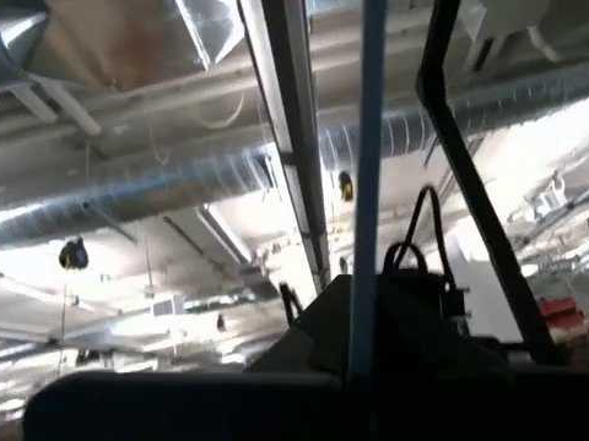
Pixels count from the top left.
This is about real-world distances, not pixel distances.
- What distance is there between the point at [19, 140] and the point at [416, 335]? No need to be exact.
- 293 cm.
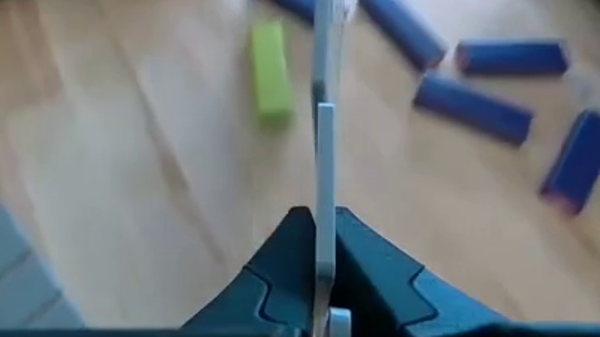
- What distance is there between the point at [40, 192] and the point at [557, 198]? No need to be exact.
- 32 cm.
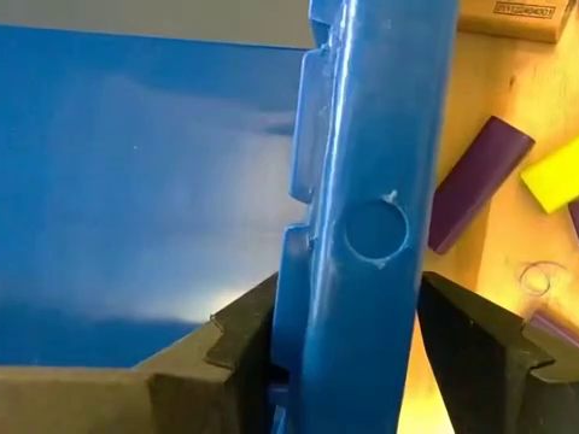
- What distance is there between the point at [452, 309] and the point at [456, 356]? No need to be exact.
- 1 cm.
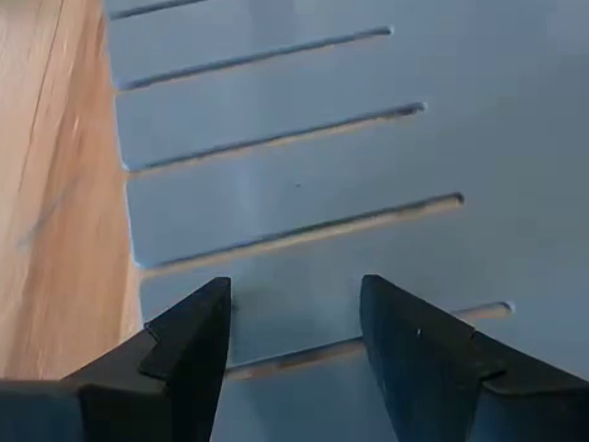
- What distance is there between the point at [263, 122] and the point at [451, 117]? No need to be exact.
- 6 cm.
